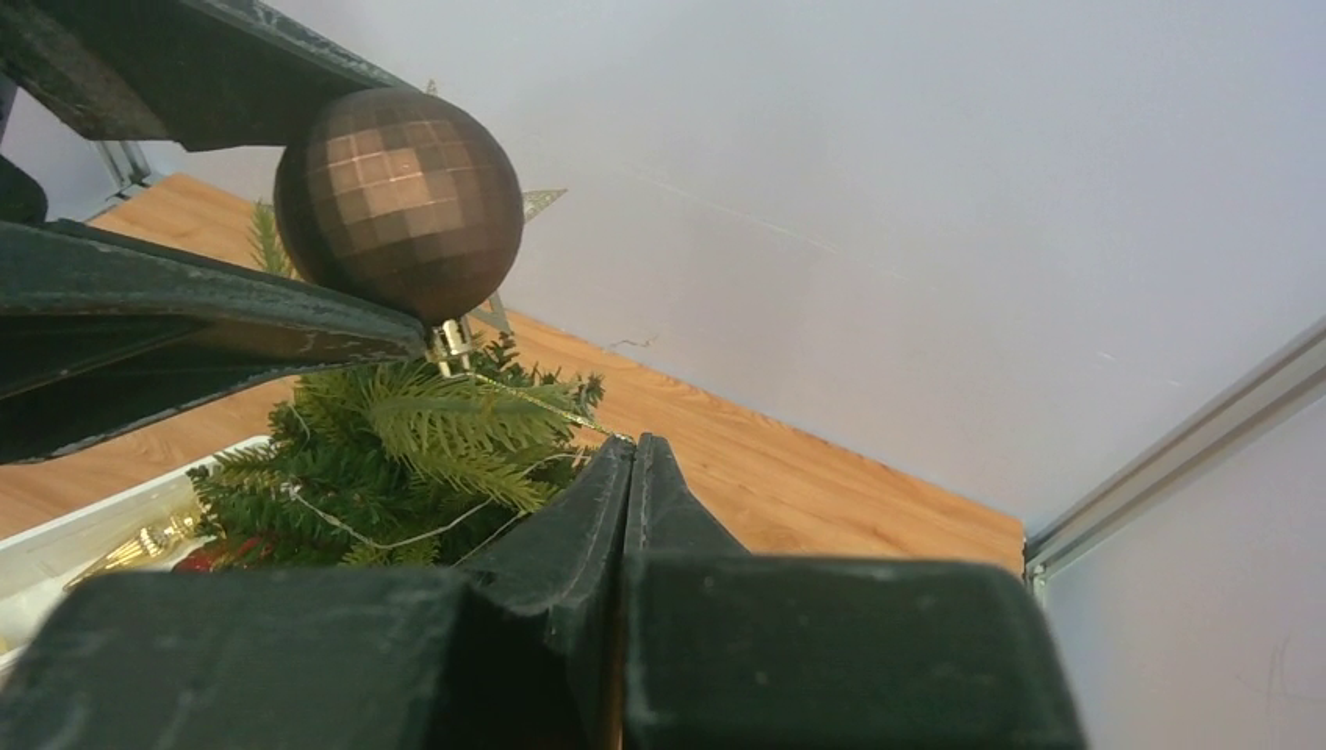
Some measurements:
What does the brown faceted ball measure across, in inches? Roughly is fine. Digits only.
Answer:
2
